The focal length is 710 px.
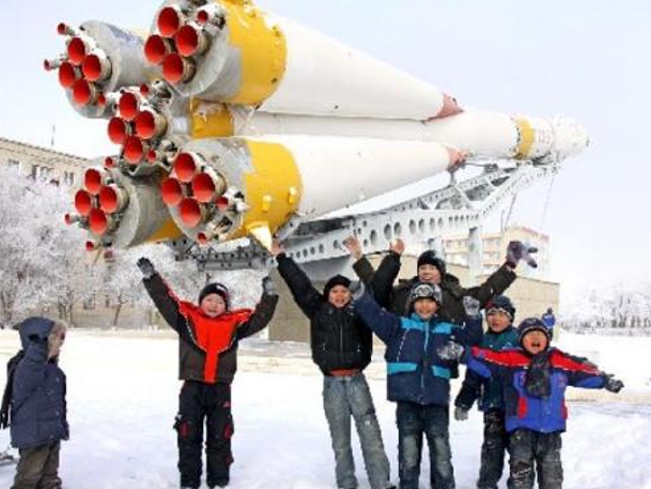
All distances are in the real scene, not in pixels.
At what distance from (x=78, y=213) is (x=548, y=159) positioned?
33.2ft

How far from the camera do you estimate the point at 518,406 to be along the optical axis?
4796 millimetres

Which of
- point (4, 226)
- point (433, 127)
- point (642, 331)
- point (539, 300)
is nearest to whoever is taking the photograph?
point (433, 127)

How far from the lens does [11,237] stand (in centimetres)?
3179

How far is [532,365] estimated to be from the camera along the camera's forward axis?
477 cm

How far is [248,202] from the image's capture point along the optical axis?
623 cm

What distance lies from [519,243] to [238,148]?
8.52 feet

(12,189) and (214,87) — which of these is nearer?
(214,87)

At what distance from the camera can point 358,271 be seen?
550 cm

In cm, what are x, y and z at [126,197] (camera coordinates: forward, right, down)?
(625, -171, -40)

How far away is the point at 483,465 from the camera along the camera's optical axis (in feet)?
16.1

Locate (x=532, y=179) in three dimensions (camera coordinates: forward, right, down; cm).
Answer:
(1395, 413, -131)

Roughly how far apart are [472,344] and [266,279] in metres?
1.62

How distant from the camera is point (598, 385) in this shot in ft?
15.9

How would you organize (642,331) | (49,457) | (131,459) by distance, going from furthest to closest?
(642,331) → (131,459) → (49,457)

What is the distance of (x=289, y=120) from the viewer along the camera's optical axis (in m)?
7.82

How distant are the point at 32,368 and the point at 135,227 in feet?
5.56

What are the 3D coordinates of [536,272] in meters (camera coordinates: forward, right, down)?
(28.91, 8.76, 1.17)

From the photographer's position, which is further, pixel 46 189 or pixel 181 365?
pixel 46 189

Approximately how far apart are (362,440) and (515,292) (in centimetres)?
1627

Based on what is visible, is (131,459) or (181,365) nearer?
(181,365)

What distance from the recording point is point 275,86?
23.4ft

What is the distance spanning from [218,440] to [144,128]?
2749mm
